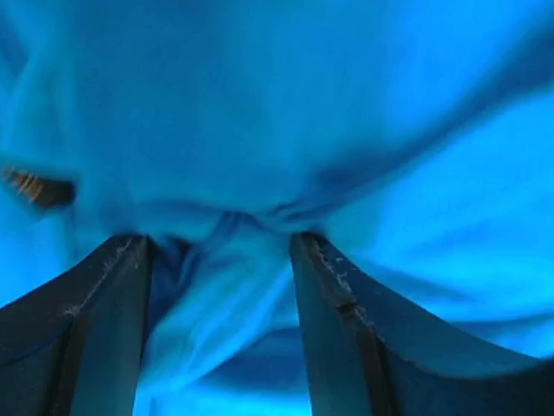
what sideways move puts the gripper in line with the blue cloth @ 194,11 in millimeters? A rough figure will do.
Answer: Left: 5 mm.
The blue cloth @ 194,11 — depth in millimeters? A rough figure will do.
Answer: 119 mm.
